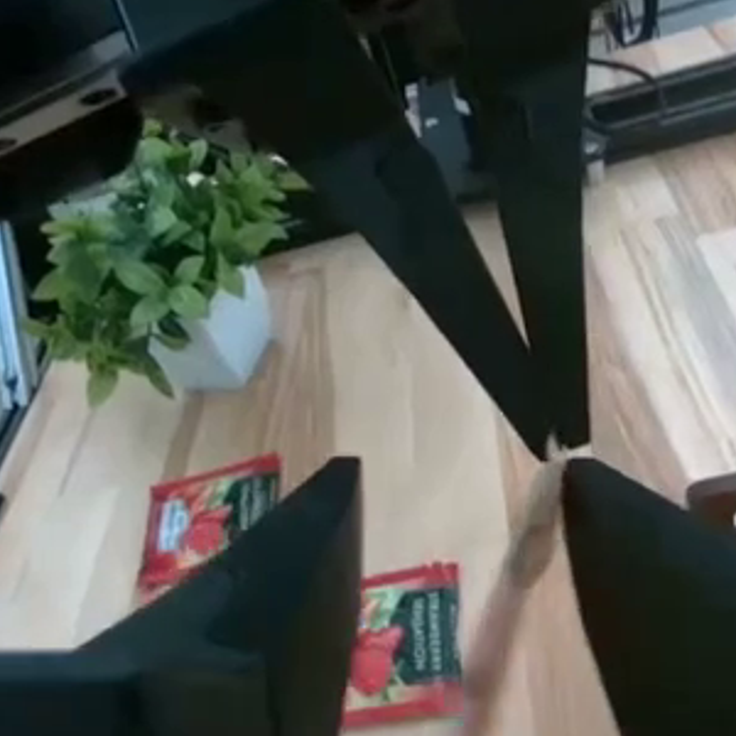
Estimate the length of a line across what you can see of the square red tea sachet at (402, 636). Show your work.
Physical size: about 6.3 cm
Edge pixels: (402, 572), (402, 720)
Apparent size = 720 - 572 = 148 px
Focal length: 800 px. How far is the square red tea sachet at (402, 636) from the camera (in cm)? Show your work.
Distance = focal length * physical size / apparent size = 800 * 6.3 / 148 = 34.1 cm
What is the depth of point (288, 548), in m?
0.077
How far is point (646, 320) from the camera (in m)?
0.433
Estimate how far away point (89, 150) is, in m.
0.157
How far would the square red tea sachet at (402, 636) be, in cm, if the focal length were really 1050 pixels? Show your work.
Distance = focal length * physical size / apparent size = 1050 * 6.3 / 148 = 44.7 cm
